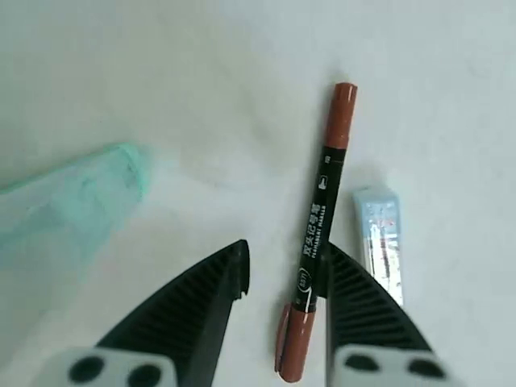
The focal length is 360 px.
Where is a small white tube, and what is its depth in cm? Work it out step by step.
Position in the image: (378, 243)
Opposite edges: (361, 248), (399, 245)
Size in pixels = √((399 - 361)² + (248 - 245)²) = 38 px
Actual size ≈ 1.6 cm
Distance from the camera = focal length · actual size / size in pixels = 360 · 1.6 / 38 = 15.2 cm
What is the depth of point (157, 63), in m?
0.134
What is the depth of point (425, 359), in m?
0.076
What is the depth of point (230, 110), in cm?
14.1
